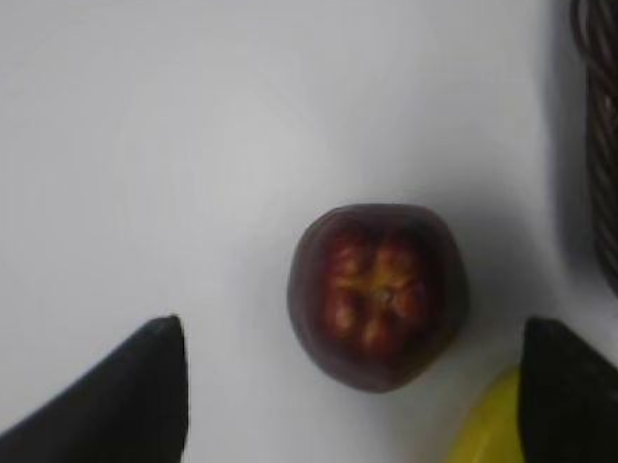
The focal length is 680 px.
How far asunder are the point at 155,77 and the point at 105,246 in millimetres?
77

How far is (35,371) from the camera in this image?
1.017ft

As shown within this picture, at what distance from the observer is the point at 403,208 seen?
0.281 meters

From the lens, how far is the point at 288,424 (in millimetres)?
299

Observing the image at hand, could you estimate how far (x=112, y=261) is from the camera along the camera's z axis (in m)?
0.305

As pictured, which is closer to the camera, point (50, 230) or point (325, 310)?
point (325, 310)

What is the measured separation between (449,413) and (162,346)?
21.1 centimetres

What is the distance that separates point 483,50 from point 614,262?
0.367 ft

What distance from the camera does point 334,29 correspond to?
29.4 cm

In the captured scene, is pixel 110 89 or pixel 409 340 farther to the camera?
pixel 110 89

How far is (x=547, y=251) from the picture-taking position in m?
0.286

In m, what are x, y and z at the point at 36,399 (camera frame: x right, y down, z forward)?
(-0.117, 0.072, 0.310)

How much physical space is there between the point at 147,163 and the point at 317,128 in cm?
7.6

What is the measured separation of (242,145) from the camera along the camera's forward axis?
0.979ft

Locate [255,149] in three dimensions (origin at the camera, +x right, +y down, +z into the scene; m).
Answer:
(-0.023, -0.036, 0.298)

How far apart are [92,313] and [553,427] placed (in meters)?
0.241

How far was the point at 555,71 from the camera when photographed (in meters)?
0.285

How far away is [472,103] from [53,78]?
184mm

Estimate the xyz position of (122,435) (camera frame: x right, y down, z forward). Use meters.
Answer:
(-0.024, 0.026, 0.092)

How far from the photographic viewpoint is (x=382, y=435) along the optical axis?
0.969 feet
